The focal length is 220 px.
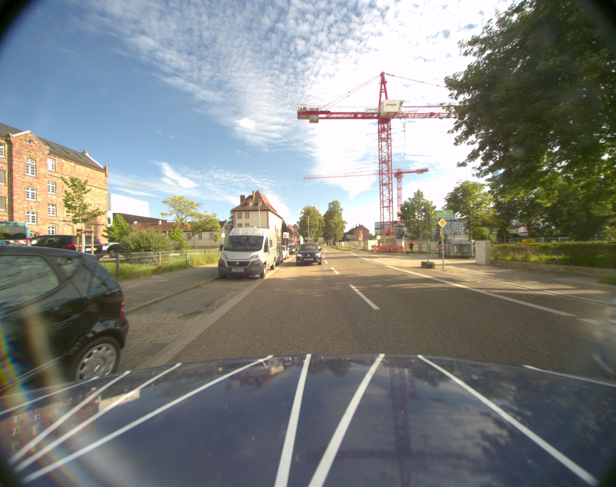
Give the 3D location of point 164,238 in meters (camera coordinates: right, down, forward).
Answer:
(-9.26, -0.49, 13.88)

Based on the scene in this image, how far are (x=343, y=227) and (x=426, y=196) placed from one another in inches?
1768

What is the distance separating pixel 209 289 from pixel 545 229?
28.1 metres

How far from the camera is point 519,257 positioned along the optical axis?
1160cm

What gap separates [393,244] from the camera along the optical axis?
41066mm

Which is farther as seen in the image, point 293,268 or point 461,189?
point 461,189

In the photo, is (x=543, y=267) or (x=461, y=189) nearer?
(x=543, y=267)

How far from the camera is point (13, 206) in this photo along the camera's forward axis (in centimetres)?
3233

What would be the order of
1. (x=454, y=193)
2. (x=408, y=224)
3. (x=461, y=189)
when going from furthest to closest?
(x=408, y=224) → (x=461, y=189) → (x=454, y=193)

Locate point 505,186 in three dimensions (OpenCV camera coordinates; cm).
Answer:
(817, -246, 898)

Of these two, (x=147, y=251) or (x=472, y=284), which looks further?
(x=147, y=251)

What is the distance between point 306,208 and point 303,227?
10.8m

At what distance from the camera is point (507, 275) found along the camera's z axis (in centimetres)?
994

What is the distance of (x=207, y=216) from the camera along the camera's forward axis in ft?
61.3

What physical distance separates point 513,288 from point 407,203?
27.2 metres

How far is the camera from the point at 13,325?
66.6 inches

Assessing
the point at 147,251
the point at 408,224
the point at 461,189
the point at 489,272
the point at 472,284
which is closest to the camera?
the point at 472,284

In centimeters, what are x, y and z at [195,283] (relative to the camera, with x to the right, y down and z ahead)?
(-470, 156, 890)

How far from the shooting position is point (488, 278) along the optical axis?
30.2 feet

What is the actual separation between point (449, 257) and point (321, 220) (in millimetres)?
55504

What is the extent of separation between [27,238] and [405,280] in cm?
1766

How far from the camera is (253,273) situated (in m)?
9.19

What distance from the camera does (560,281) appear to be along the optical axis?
817cm
